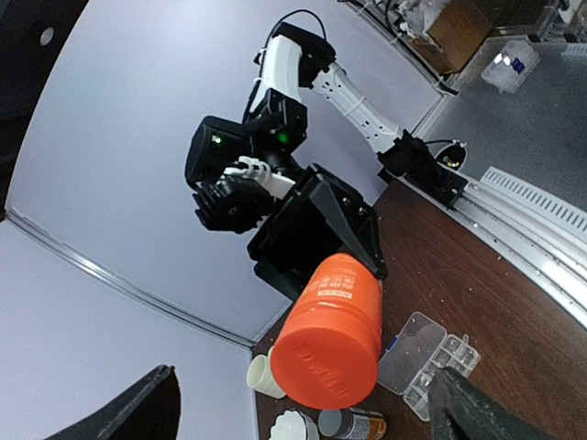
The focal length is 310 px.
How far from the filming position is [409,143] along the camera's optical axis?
21.46 inches

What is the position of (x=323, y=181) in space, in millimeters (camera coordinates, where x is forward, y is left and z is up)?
(227, -16, 35)

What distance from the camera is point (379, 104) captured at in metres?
0.76

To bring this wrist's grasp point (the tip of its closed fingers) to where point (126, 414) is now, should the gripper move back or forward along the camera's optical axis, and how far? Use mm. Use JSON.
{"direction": "back", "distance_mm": 32}

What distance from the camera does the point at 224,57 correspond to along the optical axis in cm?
65.5

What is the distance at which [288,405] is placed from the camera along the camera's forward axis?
0.66 meters

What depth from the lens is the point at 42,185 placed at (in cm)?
69.2

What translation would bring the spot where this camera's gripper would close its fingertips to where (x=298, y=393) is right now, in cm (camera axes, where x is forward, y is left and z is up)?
(4.6, 0.3, -2.8)

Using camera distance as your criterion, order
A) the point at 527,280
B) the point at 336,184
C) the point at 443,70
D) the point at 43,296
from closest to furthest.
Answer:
the point at 336,184
the point at 527,280
the point at 43,296
the point at 443,70

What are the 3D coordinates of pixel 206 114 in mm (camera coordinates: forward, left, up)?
(707, 237, 287)

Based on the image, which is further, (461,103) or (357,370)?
(461,103)

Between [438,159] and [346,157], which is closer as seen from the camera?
[438,159]

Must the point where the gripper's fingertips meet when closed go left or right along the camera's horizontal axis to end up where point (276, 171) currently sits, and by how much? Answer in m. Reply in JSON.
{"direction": "left", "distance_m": 0.026}

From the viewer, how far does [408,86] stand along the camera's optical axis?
29.40 inches

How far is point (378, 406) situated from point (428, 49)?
883 mm

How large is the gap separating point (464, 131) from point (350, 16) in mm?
402

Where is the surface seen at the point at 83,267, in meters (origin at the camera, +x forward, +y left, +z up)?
(0.790, 0.681, -0.117)

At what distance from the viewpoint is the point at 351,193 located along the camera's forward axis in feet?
0.79

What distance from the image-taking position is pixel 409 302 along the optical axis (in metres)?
0.54

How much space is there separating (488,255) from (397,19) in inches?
25.06

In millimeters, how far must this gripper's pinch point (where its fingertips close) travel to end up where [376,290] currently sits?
100

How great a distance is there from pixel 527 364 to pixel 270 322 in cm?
82.7

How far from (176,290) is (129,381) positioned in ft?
1.12

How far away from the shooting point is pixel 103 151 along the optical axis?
69.6cm

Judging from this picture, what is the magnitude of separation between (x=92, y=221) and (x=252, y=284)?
20.91 inches

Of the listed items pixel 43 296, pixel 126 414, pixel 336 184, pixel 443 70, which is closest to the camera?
pixel 126 414

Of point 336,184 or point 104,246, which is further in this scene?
point 104,246
